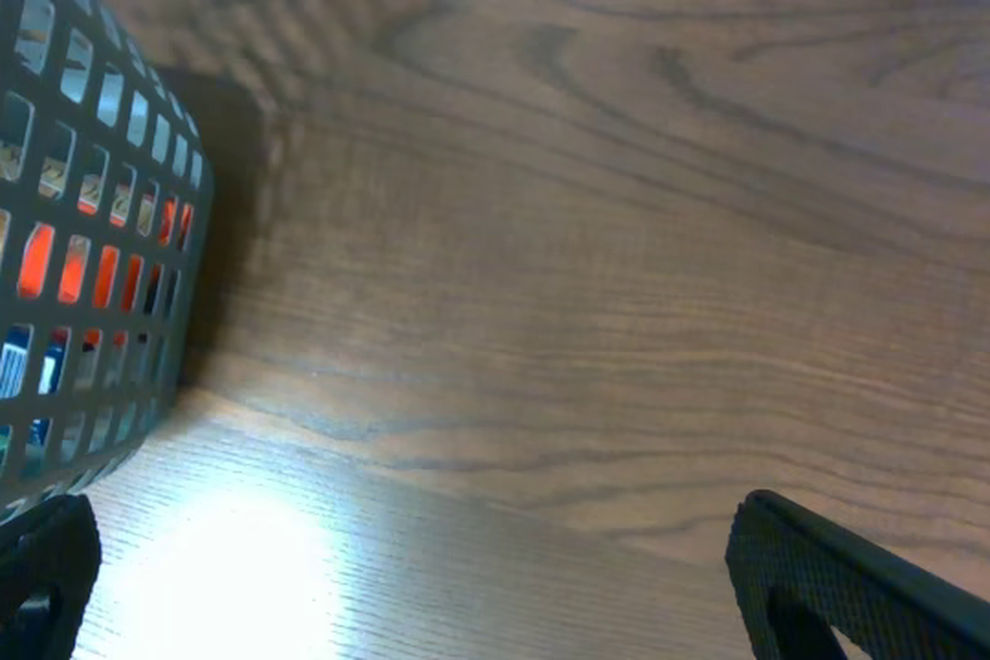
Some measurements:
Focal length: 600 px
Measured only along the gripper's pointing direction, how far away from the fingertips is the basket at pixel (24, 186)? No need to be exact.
around 12 centimetres
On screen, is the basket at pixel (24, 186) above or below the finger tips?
above
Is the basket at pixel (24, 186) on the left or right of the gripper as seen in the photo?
left
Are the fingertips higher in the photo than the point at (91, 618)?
yes
